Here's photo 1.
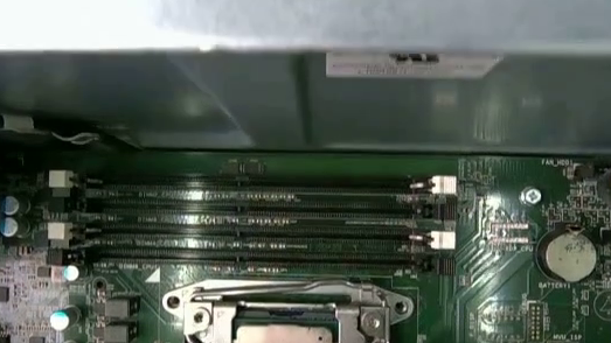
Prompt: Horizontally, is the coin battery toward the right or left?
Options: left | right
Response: right

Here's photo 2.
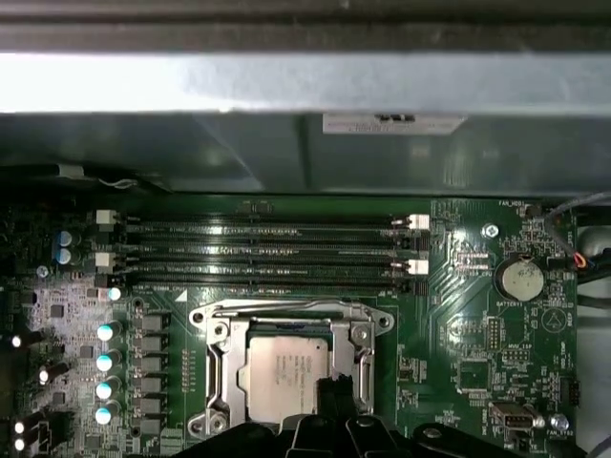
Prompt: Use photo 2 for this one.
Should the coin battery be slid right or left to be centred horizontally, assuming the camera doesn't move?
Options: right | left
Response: left

